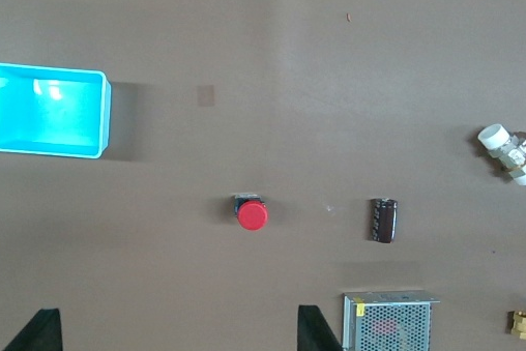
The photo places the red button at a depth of 517 mm.
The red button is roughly 39 mm across.
